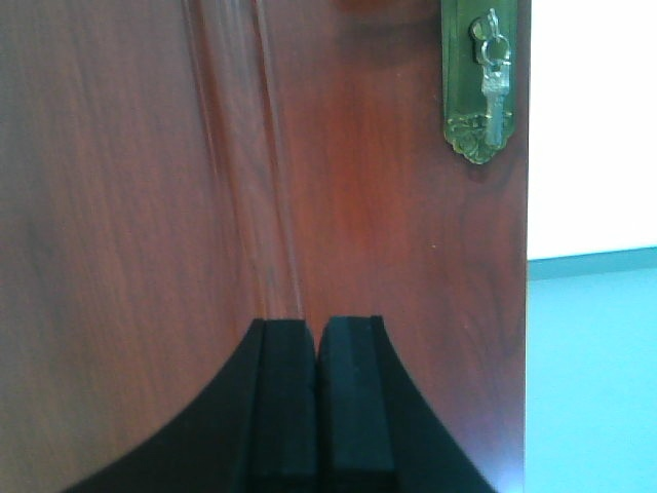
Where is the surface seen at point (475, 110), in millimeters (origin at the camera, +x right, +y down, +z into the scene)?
(137, -100, 444)

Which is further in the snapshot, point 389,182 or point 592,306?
point 592,306

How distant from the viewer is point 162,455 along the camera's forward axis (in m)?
0.07

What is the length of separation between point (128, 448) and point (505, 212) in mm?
458

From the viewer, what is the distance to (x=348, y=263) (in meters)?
0.49

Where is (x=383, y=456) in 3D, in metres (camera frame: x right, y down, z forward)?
(0.009, 0.032, 0.071)

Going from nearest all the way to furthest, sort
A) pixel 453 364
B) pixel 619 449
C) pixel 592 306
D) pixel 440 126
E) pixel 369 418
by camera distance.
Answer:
pixel 369 418 → pixel 440 126 → pixel 453 364 → pixel 619 449 → pixel 592 306

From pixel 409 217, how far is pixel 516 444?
0.33 meters

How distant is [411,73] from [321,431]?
376 mm

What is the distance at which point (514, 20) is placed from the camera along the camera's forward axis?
40.5 centimetres

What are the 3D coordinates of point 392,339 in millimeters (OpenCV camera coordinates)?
(77, 117, 521)

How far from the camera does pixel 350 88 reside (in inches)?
16.51

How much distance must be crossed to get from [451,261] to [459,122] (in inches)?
5.50

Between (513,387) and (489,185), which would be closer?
(489,185)

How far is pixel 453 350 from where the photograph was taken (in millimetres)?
541

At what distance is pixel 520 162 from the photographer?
1.536ft

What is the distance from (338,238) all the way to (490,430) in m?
0.30

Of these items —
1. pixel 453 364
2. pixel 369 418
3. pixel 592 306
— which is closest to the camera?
pixel 369 418

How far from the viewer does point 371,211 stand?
1.539ft

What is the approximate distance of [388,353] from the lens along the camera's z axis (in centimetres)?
9.8

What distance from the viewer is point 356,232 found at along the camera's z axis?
1.563 ft

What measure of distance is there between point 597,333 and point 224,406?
280.4cm

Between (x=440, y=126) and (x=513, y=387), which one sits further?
(x=513, y=387)
